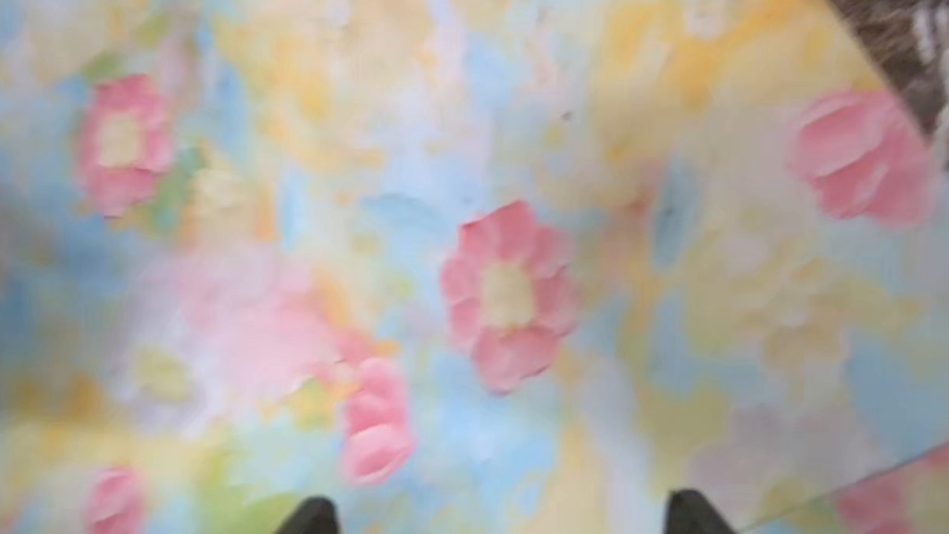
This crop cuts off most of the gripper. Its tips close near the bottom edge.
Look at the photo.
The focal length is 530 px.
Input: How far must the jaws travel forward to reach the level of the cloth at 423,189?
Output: 95 mm
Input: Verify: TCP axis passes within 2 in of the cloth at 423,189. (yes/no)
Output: yes
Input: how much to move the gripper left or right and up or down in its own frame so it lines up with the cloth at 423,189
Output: 27 mm left; 21 mm up
